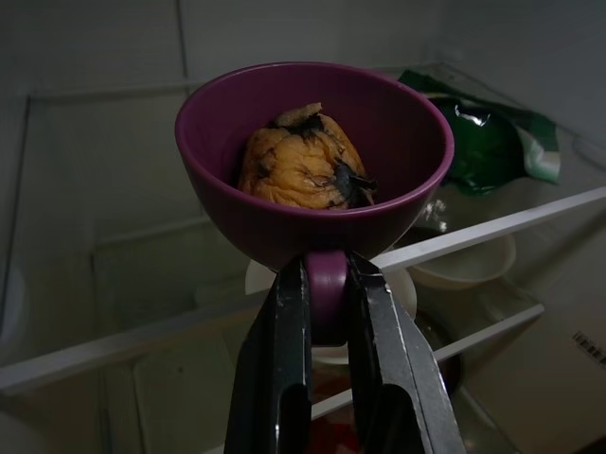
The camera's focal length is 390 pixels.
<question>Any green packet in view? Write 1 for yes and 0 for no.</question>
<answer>1</answer>
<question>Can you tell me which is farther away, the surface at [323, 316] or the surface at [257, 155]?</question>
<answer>The surface at [257, 155].</answer>
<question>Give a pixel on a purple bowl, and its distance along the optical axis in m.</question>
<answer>[312, 229], 0.103 meters</answer>
